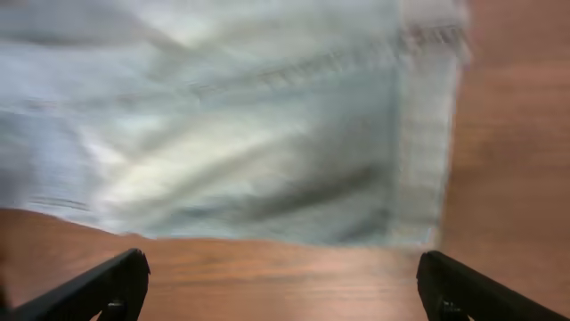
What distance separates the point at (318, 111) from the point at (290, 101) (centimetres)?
The direct distance between the point at (318, 111) and the point at (290, 101) works out to 2.4 centimeters.
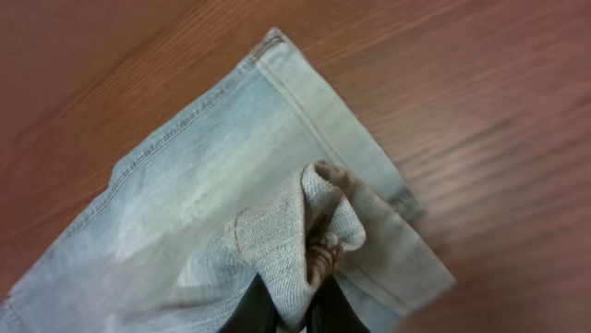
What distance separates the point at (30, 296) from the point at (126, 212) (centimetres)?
The direct distance between the point at (30, 296) and the point at (126, 212) works out to 18.7 centimeters.
